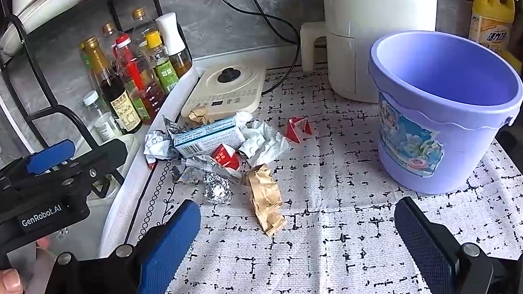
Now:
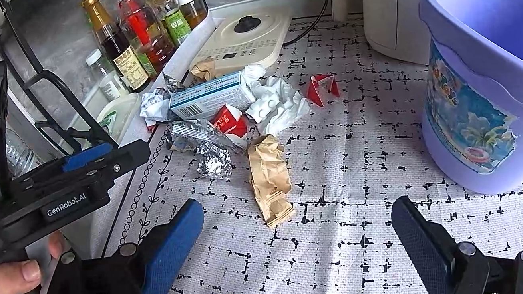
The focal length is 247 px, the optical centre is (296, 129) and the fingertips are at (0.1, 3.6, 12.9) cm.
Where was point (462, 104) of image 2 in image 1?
[401, 129]
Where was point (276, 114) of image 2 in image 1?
[264, 150]
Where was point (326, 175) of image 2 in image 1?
[307, 193]
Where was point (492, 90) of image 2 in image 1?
[417, 117]
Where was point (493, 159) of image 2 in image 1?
[430, 164]
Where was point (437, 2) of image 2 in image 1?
[379, 62]
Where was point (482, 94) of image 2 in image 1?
[412, 120]
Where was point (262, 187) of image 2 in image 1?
[260, 204]
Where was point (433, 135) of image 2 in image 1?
[386, 155]
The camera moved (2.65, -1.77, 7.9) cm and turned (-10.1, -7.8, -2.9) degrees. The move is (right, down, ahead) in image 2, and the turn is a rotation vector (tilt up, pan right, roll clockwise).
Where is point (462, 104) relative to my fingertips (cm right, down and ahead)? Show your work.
Match in image 1: (401, 129)
Lens distortion: too large to triangulate
Depth by eye ~ 14.9 cm
Right of the camera ~ 12.1 cm
Down from the camera ~ -1.8 cm
Offset = (right, down, depth) - fingertips = (12.1, -1.8, 14.9) - (0.1, 3.6, 12.9) = (12.0, -5.4, 2.0) cm
Between the fingers? no
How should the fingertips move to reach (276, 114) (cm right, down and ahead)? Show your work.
Match in image 1: (264, 150)
Lens distortion: small
Corrected for the turn = (264, 150) rotated by (10.1, 7.8, 2.9) degrees = (298, 106)
Parallax in x = 298 - 276 = 22 px
Pixels from centre = 298 - 296 = 2 px
Depth = (focal length * move right - pixels from centre * move ahead) / parallax = (247 * 2.65 - 2 * 7.9) / 22 = (654.55 - 15.8) / 22 = 638.75 / 22 = 29.0 cm
Right of the camera = (x - centre x) * depth / focal length = (276 - 296) * 29.0 / 247 = -2.3 cm
Down from the camera = (y - centre y) * depth / focal length = (114 - 129) * 29.0 / 247 = -1.8 cm
Offset = (right, down, depth) - fingertips = (-2.3, -1.8, 29.0) - (0.1, 3.6, 12.9) = (-2.4, -5.4, 16.1) cm
Between the fingers? no
